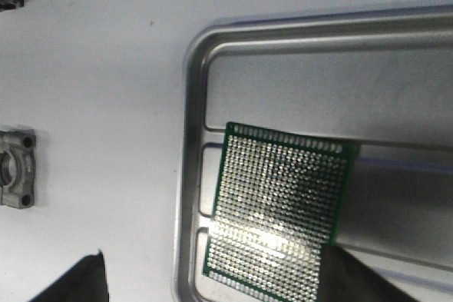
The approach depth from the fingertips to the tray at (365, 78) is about 57 mm.
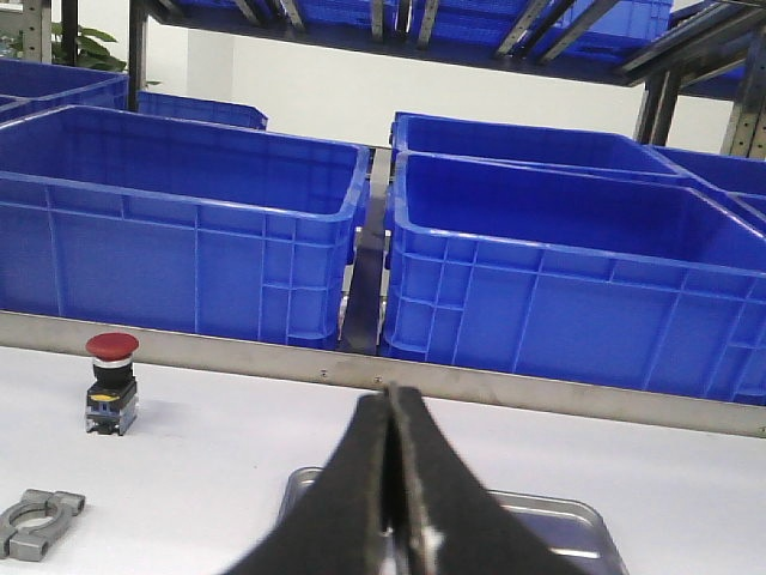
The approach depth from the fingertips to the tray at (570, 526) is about 247 mm.
